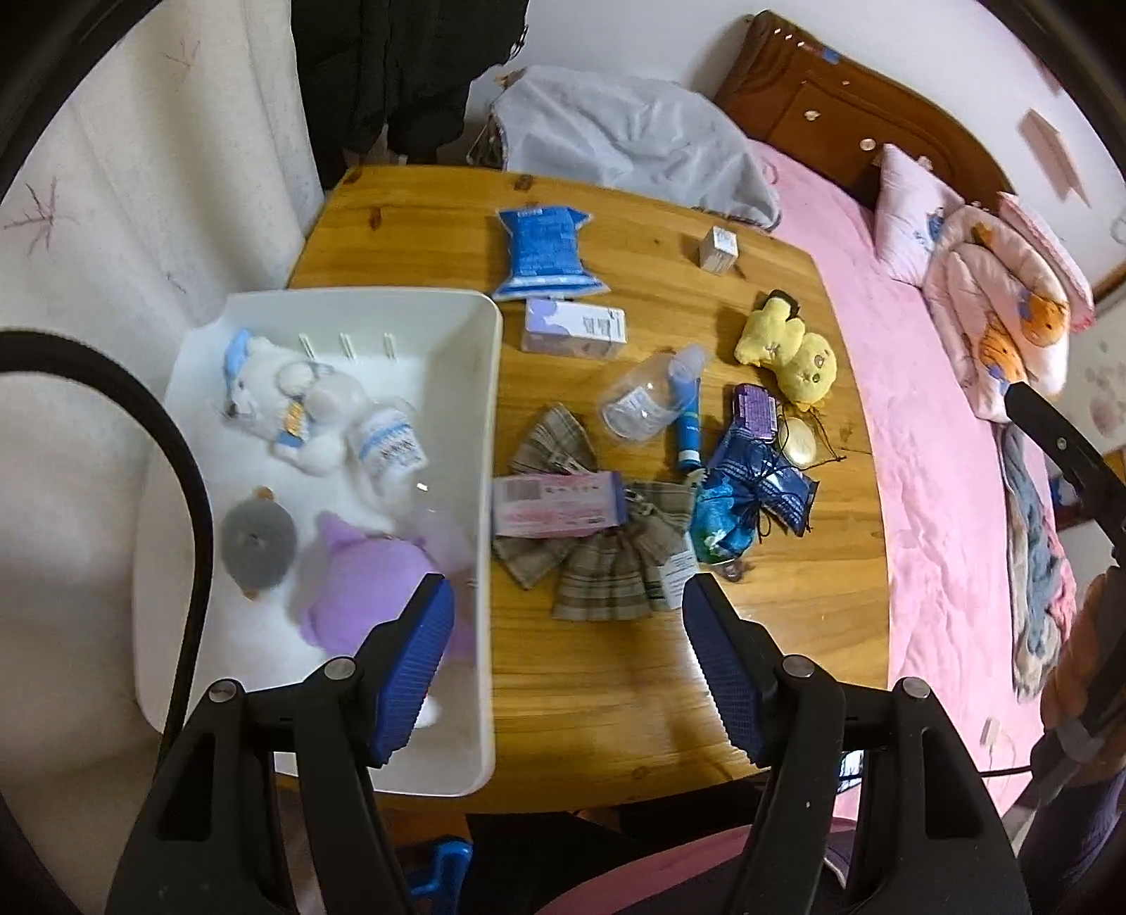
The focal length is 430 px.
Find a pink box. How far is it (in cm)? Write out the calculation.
Pixel: (556, 502)
Opposite edges: (558, 474), (560, 537)
Apparent size = √((560 − 558)² + (537 − 474)²) = 63 px
Physical size ≈ 4.3 cm
Depth = focal length × physical size / apparent size = 430 × 4.3 / 63 = 29.3 cm
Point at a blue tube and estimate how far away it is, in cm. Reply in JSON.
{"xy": [687, 421], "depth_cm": 34.7}
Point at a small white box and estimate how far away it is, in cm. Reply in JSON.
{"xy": [717, 250], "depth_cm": 39.3}
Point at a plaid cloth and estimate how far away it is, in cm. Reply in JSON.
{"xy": [599, 556], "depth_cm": 30.2}
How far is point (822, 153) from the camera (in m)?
0.729
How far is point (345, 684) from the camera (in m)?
0.067
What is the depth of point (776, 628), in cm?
32.2
